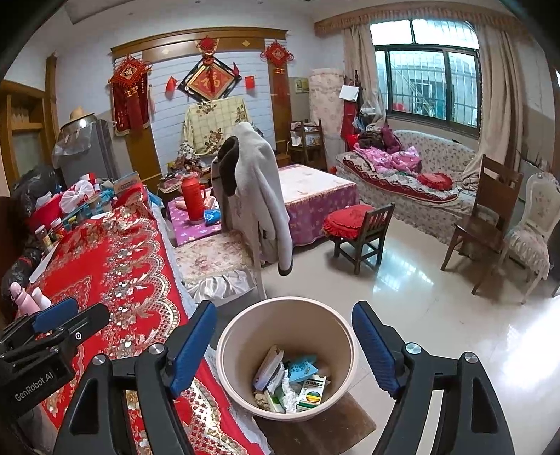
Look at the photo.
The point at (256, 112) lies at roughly 2.921 metres from the camera.
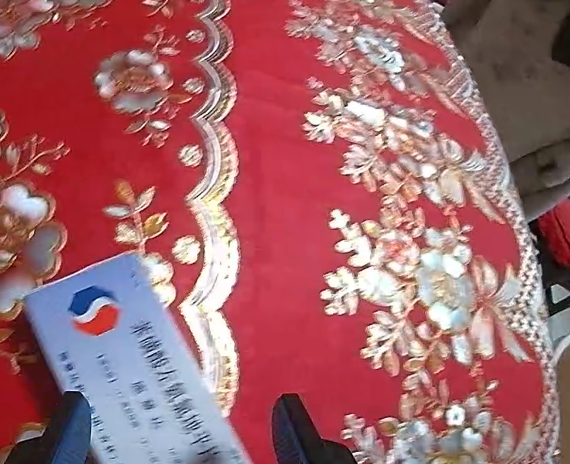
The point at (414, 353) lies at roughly 0.213 metres from the camera.
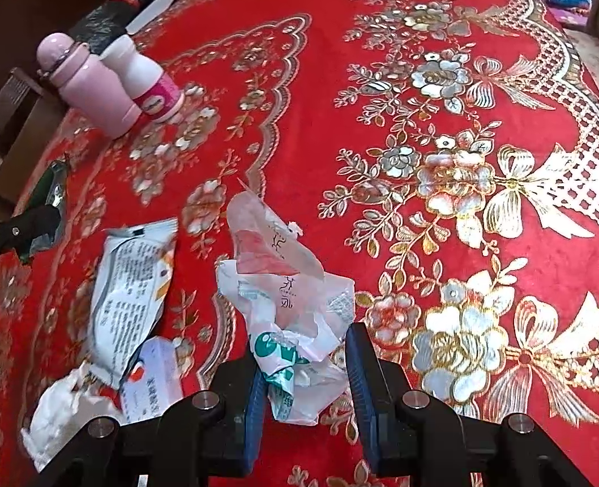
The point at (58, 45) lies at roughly 0.277 metres from the camera.
